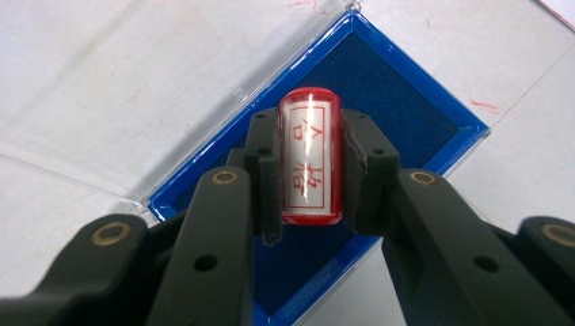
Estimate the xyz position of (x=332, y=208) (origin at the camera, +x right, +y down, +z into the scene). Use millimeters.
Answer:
(16, 16, 101)

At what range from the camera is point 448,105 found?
0.13 meters

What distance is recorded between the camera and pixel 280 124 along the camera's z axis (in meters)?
0.11

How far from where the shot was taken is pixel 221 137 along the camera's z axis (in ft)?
0.44

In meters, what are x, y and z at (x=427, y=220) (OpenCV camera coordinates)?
(0.031, 0.013, 0.064)

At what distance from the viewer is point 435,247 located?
58 mm

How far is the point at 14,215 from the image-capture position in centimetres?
15.3

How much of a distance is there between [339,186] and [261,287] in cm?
5.9

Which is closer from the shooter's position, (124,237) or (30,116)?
(124,237)

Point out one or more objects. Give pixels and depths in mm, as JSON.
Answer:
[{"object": "red cylindrical stamp", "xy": [309, 156], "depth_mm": 101}]

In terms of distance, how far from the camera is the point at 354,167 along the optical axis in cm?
9.1

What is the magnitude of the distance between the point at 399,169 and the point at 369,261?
0.07m

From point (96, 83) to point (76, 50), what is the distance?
0.02m

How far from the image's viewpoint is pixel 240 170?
0.08m

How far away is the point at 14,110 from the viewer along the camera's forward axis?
16.0 cm

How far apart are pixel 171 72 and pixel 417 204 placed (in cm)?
14.0

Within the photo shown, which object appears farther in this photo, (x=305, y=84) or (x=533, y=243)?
(x=305, y=84)

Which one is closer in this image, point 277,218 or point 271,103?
point 277,218
